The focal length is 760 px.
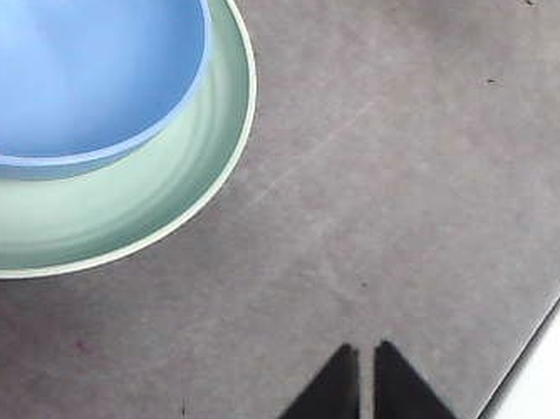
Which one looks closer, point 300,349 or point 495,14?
point 300,349

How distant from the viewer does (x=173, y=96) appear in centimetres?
29.6

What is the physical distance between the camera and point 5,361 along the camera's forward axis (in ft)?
0.979

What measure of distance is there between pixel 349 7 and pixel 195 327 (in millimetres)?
203

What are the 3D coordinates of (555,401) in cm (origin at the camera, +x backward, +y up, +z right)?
(-36.5, -9.4, 13.5)

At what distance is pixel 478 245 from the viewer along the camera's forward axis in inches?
15.30

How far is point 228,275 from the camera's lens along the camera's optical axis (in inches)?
13.35

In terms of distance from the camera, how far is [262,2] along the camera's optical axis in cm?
40.2

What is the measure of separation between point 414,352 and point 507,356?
2.01 inches

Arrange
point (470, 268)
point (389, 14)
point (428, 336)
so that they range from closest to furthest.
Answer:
1. point (428, 336)
2. point (470, 268)
3. point (389, 14)

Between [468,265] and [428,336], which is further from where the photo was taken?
[468,265]

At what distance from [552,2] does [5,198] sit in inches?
14.55

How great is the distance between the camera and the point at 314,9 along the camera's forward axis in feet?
1.355

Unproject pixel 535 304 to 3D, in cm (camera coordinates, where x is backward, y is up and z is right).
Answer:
(-38.5, -5.0, 13.2)

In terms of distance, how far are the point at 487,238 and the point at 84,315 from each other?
203 mm

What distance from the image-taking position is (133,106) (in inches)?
12.19

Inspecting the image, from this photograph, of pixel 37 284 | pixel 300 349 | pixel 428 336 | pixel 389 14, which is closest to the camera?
pixel 37 284

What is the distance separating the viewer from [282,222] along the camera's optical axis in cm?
35.8

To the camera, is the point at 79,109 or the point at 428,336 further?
the point at 428,336

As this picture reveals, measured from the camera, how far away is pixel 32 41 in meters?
0.321

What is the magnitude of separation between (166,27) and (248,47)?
0.034 meters

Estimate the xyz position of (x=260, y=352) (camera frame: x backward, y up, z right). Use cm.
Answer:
(-33.0, -6.1, -0.8)

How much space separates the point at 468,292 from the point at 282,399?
11.2 centimetres
